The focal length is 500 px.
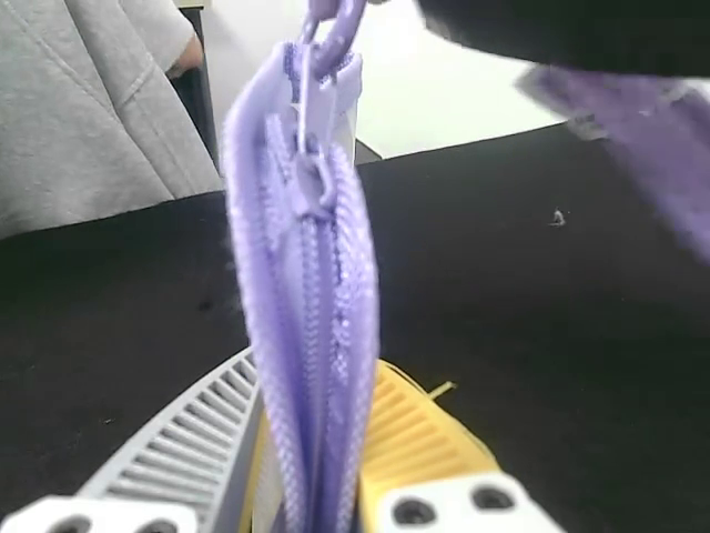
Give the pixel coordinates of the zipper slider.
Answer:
[305,179]

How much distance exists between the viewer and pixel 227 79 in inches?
65.78

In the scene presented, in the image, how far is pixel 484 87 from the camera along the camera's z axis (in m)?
0.912

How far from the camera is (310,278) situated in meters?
0.094

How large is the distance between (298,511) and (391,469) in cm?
2.1

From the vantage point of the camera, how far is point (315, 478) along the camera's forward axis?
95mm

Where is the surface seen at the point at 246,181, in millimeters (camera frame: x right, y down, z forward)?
(-20, -16, 95)

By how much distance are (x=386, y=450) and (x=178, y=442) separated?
0.039 metres

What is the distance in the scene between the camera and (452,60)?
3.199ft

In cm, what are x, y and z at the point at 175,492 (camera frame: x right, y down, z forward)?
(-3.0, 3.8, 8.5)

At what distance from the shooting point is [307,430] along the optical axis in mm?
95

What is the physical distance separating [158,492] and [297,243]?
0.049m

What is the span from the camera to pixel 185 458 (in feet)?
0.301

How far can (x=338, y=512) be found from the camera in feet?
0.302

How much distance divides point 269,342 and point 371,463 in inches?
1.12
